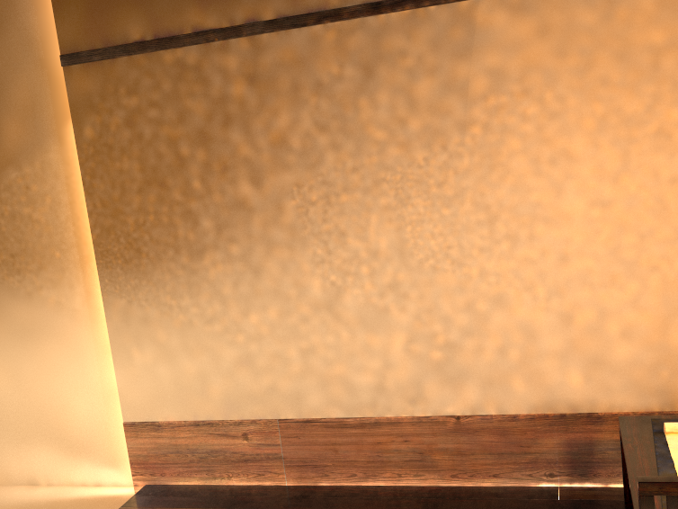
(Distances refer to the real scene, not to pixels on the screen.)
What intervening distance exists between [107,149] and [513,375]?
80.9 inches

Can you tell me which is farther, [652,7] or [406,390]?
[406,390]

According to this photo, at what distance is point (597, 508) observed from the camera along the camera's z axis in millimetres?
3085

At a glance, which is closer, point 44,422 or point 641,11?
point 641,11

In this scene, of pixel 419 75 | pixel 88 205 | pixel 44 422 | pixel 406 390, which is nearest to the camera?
pixel 419 75

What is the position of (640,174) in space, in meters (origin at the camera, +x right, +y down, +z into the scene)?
(1.15, -0.31, 3.03)

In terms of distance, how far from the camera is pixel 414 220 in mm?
3300

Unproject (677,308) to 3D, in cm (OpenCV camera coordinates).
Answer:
(131, 21, 308)

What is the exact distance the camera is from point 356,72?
3262mm

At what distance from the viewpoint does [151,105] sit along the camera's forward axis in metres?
3.53

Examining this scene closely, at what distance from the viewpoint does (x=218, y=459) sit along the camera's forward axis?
3.74 m

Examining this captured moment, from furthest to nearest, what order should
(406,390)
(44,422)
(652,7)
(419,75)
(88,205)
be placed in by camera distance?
(44,422)
(88,205)
(406,390)
(419,75)
(652,7)

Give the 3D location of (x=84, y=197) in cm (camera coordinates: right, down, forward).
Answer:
(-118, -26, 370)

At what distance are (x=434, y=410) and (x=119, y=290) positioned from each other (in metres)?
1.56

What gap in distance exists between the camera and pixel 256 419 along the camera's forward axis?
366cm

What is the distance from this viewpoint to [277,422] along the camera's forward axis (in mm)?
3619

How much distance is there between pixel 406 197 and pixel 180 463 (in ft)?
5.54

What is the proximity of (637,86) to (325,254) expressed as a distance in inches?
55.3

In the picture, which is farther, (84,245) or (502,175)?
(84,245)

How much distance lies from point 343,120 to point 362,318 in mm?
847

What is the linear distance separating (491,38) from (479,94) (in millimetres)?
218

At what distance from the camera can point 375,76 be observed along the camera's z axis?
10.6 ft

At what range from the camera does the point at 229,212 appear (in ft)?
11.5
